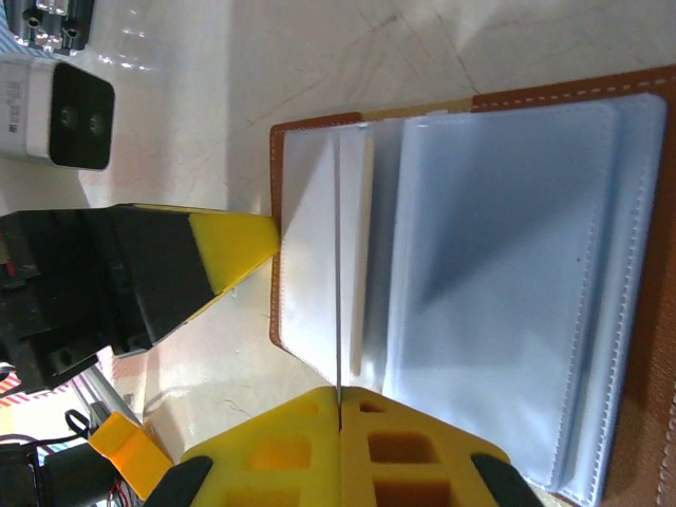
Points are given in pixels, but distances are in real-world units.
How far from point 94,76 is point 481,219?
0.178 meters

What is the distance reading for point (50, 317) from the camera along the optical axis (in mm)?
149

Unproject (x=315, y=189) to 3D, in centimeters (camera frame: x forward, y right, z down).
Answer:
(16.2, -0.7, -2.5)

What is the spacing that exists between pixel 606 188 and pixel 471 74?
0.053m

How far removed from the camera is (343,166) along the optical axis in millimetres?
148

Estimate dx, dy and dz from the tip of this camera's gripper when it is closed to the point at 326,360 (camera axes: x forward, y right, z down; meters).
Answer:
(0.071, -0.004, 0.007)

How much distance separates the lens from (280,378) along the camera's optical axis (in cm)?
20.7

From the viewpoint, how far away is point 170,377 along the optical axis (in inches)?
12.75

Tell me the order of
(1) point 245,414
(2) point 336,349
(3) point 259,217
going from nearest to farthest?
(2) point 336,349 < (3) point 259,217 < (1) point 245,414

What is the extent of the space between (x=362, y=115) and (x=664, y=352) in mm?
115

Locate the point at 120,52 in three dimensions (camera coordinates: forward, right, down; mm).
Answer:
(363, -187, -179)

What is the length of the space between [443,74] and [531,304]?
74mm

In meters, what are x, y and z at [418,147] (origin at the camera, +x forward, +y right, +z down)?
(0.125, 0.026, -0.032)

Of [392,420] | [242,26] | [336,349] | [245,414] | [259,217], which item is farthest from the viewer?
[245,414]

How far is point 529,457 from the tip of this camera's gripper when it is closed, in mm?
53

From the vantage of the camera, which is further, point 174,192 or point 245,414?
point 174,192

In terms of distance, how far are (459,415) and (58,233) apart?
158 mm

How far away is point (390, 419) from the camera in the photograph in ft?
0.244

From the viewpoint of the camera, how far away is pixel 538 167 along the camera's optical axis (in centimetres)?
10.0

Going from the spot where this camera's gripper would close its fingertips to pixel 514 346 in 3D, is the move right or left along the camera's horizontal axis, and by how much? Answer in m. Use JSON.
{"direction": "right", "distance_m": 0.045}

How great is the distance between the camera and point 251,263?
0.177m

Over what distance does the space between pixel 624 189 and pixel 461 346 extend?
5.7cm

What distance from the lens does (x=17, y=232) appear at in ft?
0.473

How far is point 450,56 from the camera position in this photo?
0.126m

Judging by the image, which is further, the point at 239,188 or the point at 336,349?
the point at 239,188

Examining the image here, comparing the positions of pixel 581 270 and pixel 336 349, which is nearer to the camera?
pixel 581 270

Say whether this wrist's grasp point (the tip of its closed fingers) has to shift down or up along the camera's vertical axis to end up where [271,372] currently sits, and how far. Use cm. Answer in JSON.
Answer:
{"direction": "down", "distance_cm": 2.5}
